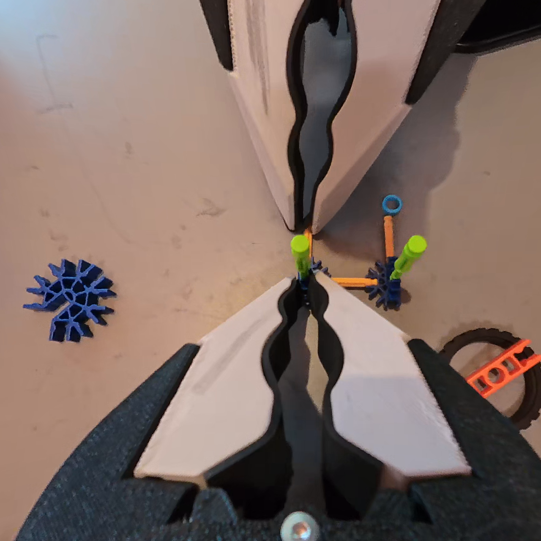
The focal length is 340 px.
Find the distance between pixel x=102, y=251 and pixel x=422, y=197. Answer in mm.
156 mm

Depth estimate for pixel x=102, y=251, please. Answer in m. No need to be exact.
0.18 m

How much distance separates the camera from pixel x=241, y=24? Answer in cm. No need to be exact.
12 cm

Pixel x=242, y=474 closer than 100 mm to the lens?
yes

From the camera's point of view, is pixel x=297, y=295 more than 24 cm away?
no

